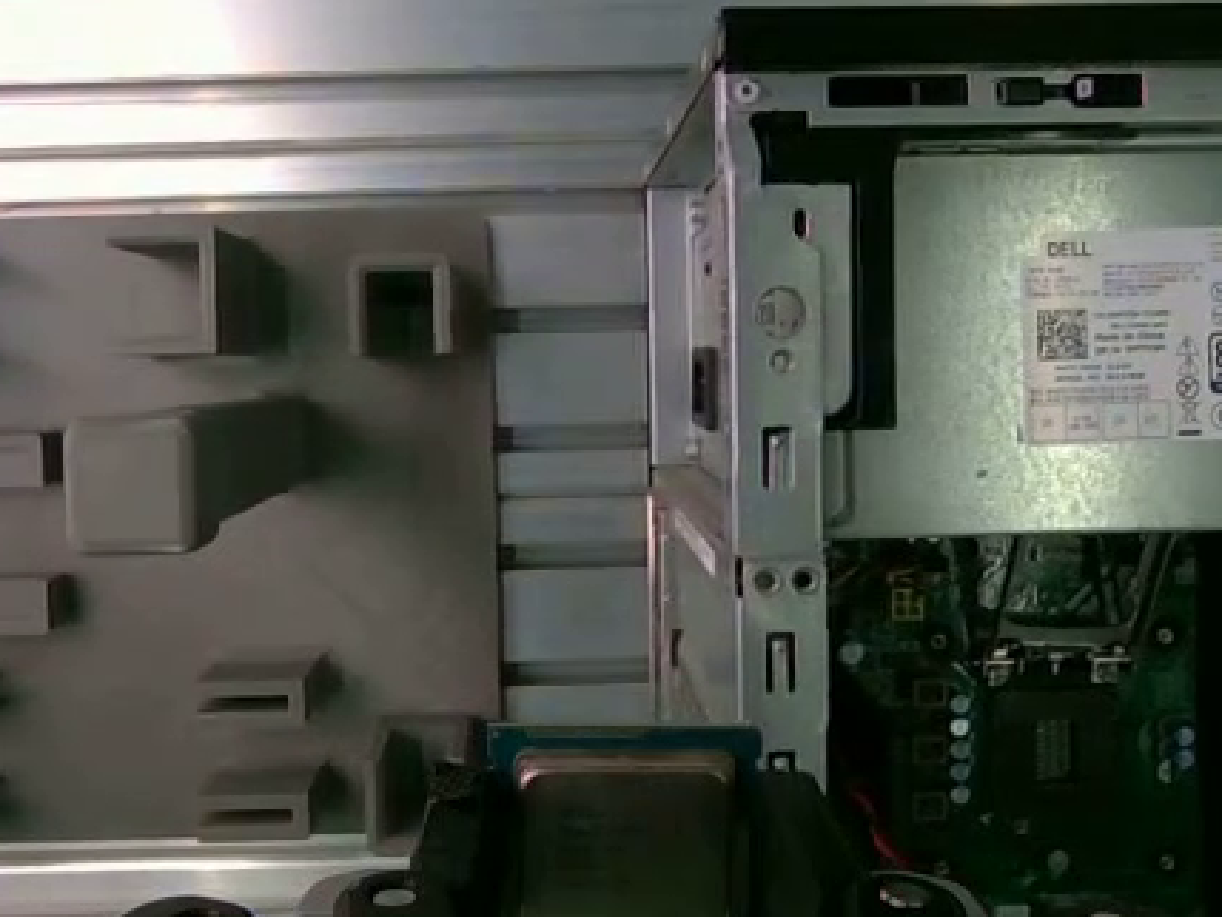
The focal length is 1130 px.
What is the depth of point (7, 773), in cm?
37.5
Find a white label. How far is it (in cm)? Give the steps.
Location: (1197, 334)
Endpoints: (1208, 230), (1215, 441)
Span in pixels = √((1215 - 1208)² + (441 - 230)²) = 211 px
True span ≈ 4.2 cm
Distance = focal length × true span / span in pixels = 1130 × 4.2 / 211 = 22.5 cm
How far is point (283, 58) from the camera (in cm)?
38.0
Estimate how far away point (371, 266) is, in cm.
33.6
